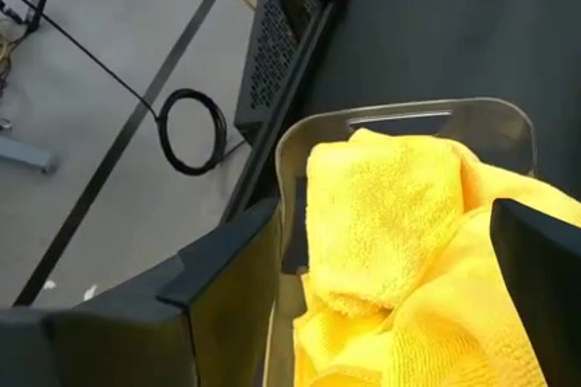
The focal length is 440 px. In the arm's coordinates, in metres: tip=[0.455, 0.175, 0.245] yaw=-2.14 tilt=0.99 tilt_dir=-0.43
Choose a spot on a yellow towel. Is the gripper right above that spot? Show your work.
Yellow towel: at (410, 322)
Going straight down, the gripper lands at: (426, 336)
Gap right in the image ≈ -0.008 m
Gap up in the image ≈ 0.007 m
Image right, in the arm's axes = (cos(yaw), sin(yaw)) = (cos(-2.14), sin(-2.14)) = (-0.539, -0.842)
Image up, in the arm's axes = (-sin(yaw), cos(yaw)) = (0.842, -0.539)
Move = gap right × image right + gap up × image up = -0.008 × (-0.539, -0.842) + 0.007 × (0.842, -0.539) = (0.010, 0.003) m
Target = tip + move = (0.455, 0.175) + (0.010, 0.003) = (0.465, 0.178) m
Length of the move = √(0.010² + 0.003²) = 0.010 m
Lined up (within 0.02 m)? 0.010 < 0.02, so yes
